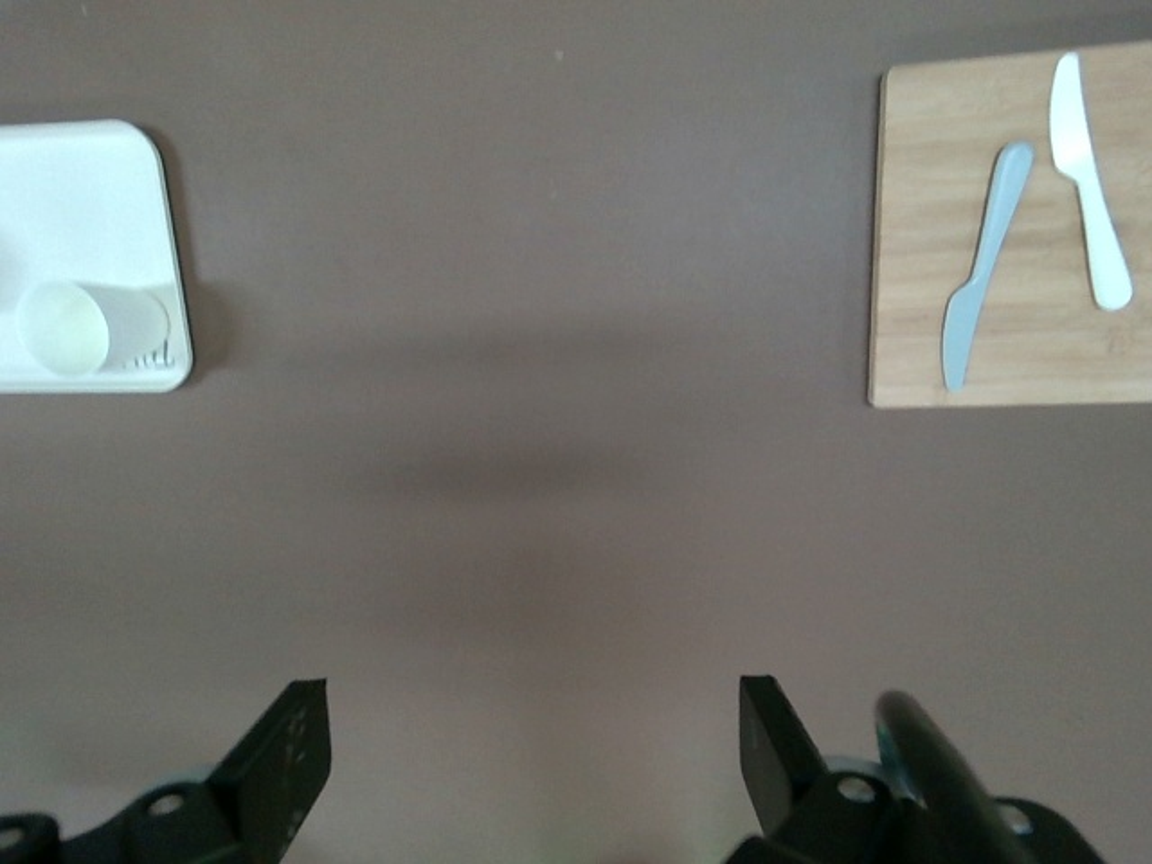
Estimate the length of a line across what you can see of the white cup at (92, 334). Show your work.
True size ≈ 6.5 cm
Edges: (92, 285), (92, 371)
Apparent size = 371 - 285 = 86 px
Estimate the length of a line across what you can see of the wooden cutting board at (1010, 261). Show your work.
True size ≈ 24.0 cm
Edges: (1010, 56), (1010, 404)
Apparent size = 404 - 56 = 348 px
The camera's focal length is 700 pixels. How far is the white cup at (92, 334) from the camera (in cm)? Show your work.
Depth = focal length × true size / apparent size = 700 × 6.5 / 86 = 52.9 cm
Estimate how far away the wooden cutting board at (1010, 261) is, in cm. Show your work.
Depth = focal length × true size / apparent size = 700 × 24.0 / 348 = 48.3 cm
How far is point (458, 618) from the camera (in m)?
0.63
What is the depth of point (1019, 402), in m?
0.52
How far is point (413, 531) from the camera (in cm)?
62.0
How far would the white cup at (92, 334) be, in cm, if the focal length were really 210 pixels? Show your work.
Depth = focal length × true size / apparent size = 210 × 6.5 / 86 = 15.9 cm
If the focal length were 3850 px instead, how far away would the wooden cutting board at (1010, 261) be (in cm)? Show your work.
Depth = focal length × true size / apparent size = 3850 × 24.0 / 348 = 265.5 cm
